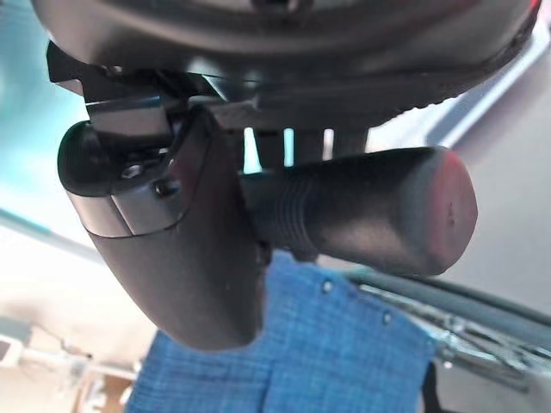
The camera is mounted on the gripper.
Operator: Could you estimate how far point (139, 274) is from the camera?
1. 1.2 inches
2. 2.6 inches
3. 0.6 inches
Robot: 2
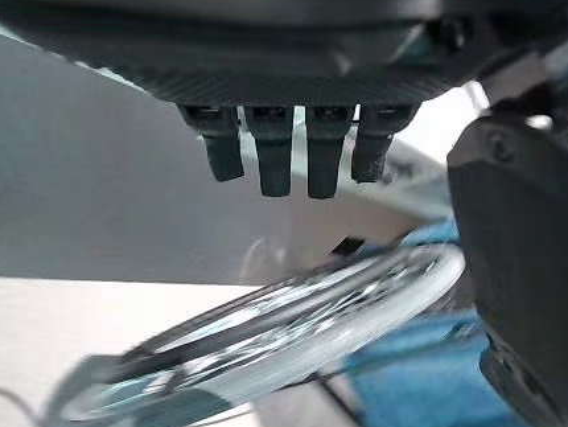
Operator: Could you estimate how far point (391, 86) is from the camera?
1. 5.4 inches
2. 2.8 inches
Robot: 2
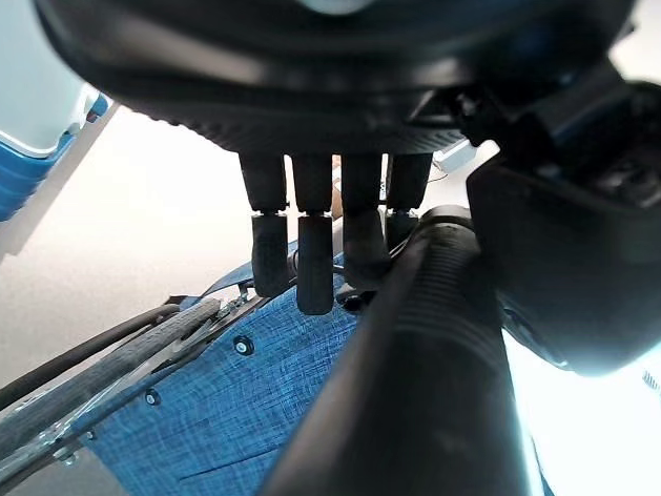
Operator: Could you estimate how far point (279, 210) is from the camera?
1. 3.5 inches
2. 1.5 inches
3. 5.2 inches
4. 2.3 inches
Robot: 3
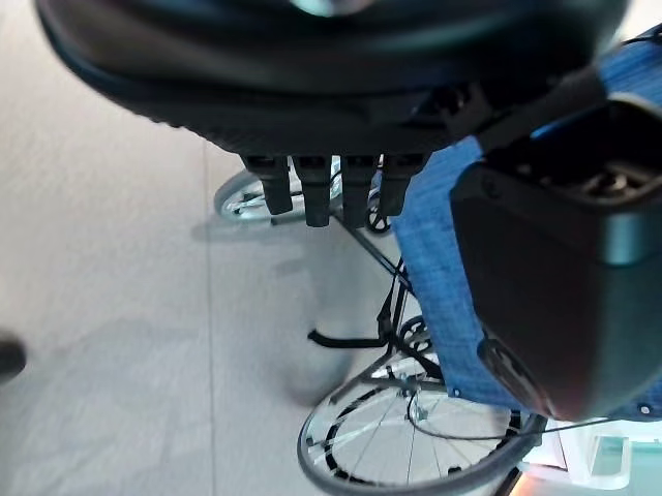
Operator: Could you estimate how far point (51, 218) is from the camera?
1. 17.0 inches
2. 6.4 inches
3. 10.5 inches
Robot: 1
